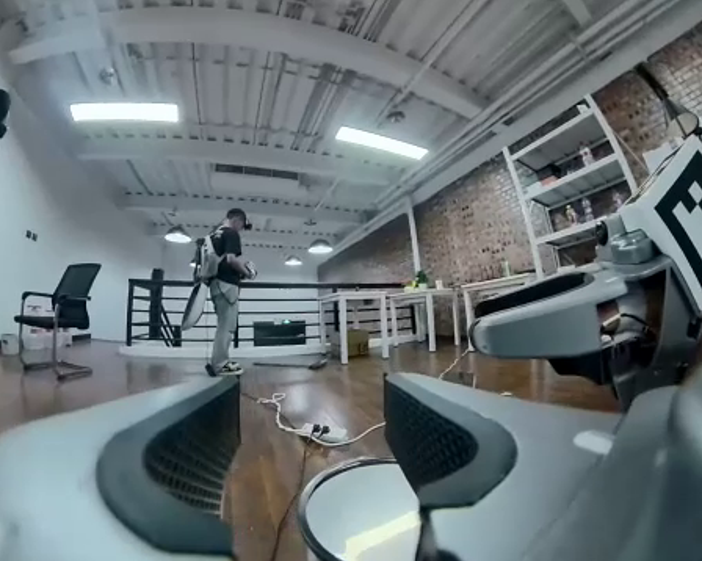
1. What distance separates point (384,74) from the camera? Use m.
1.762m, roughly.
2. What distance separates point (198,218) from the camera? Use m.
4.948m, roughly.
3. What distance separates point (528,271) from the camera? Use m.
2.478m, roughly.
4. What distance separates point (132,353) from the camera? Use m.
2.114m, roughly.
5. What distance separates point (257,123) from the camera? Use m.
2.526m, roughly.
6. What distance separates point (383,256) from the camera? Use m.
5.078m, roughly.
